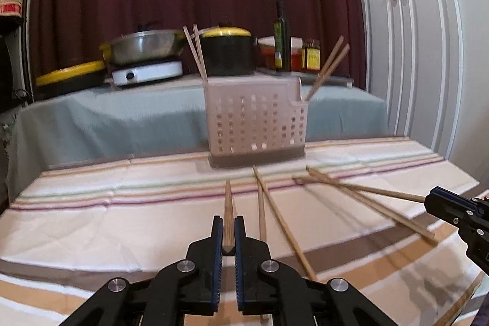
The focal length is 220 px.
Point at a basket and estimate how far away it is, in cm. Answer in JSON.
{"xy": [255, 115], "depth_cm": 36.0}
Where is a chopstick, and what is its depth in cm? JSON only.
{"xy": [285, 229], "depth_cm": 23.9}
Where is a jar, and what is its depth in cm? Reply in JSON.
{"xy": [311, 47], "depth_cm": 64.7}
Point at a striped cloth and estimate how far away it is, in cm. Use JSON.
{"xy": [81, 227], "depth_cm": 24.7}
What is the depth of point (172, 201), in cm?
30.4
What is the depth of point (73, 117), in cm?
52.3
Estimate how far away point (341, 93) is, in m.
0.611
